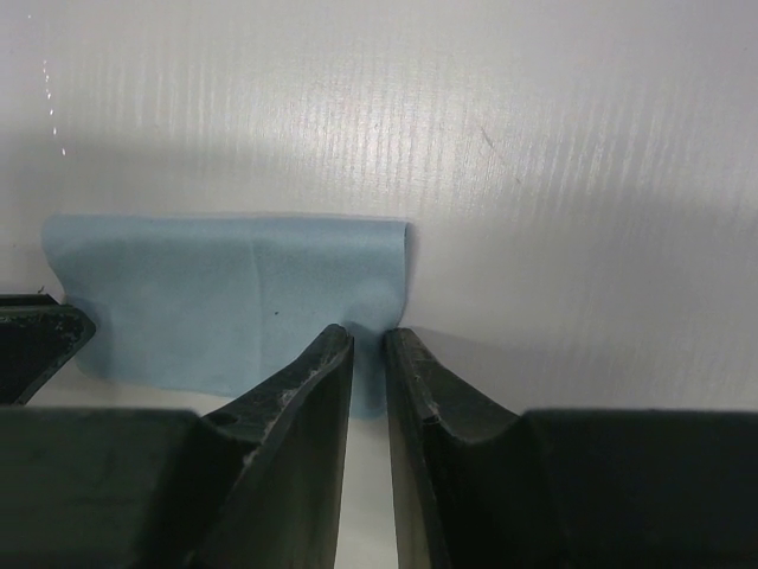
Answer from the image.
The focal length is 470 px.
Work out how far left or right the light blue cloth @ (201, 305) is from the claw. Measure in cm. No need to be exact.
left 6
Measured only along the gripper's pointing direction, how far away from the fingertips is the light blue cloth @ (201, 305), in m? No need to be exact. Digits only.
0.02
